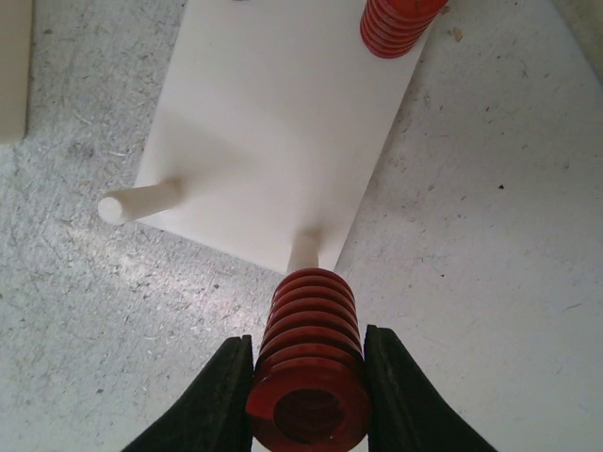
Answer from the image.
Input: Looking at this photo, is the large red spring at [311, 363] or the point at [364, 283] farther from where the picture was taken?
Output: the point at [364, 283]
Input: Looking at this photo, is the point at [322, 395] or the point at [83, 317] farther from where the picture was taken?
Output: the point at [83, 317]
Input: Looking at this photo, is the point at [371, 394] or the point at [187, 275] farther from where the picture was taken?
Output: the point at [187, 275]
